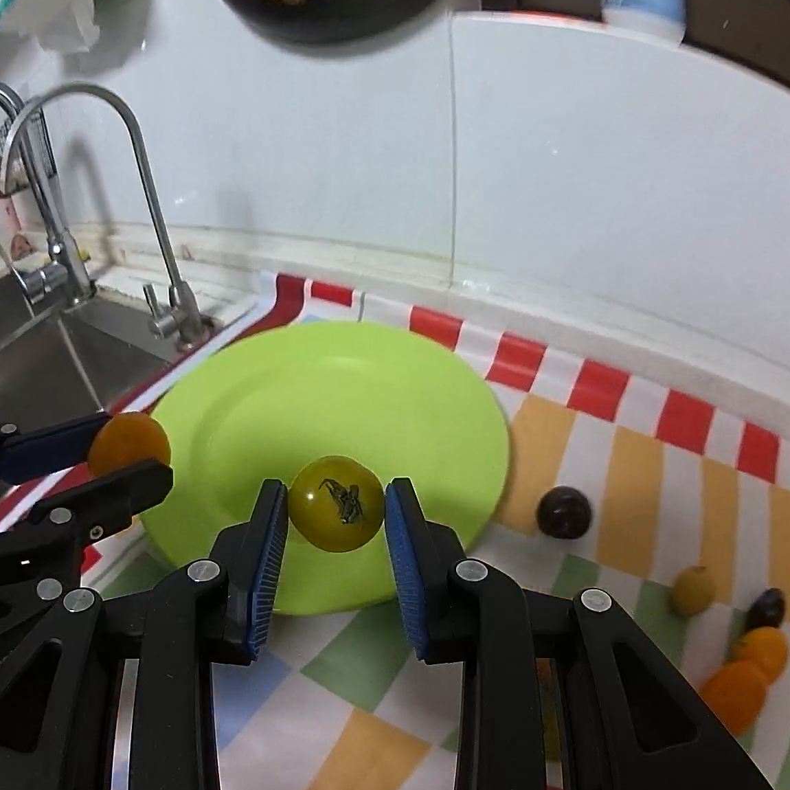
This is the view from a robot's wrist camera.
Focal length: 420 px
Quick one: is the small yellow-brown round fruit located at (335, 501) under 1 cm wide? Reply YES or NO. Answer: NO
the depth at the small yellow-brown round fruit located at (335, 501)? Answer: 11.3 cm
Give the 3D distance separating the small yellow-brown round fruit located at (335, 501) and the green plate located at (369, 392). Answer: 16.9 cm
